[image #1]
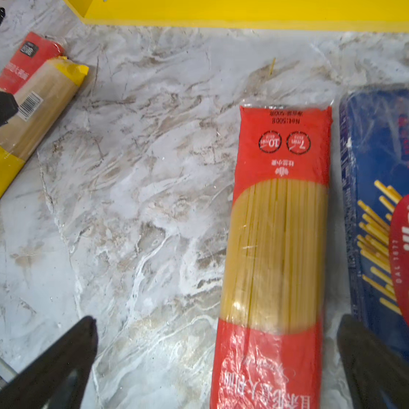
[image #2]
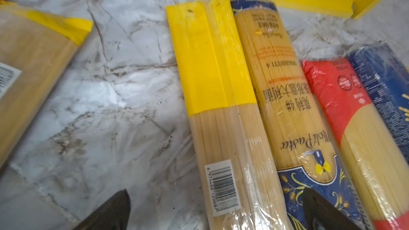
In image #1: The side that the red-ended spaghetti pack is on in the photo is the right.
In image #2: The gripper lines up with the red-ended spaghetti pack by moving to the right.
